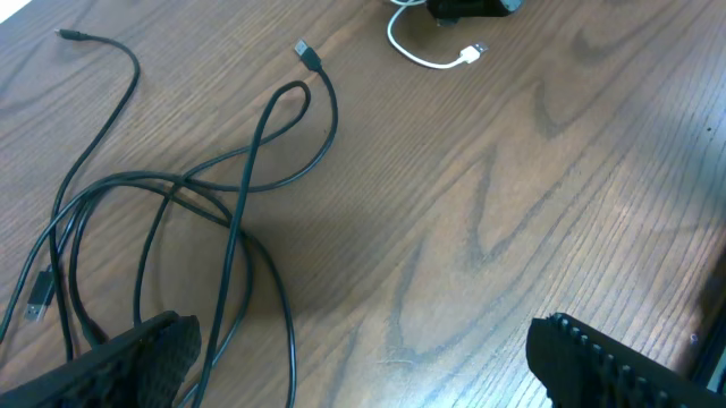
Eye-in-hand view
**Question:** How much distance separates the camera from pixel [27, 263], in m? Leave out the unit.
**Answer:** 0.314

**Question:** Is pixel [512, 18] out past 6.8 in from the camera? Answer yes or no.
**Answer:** Yes.

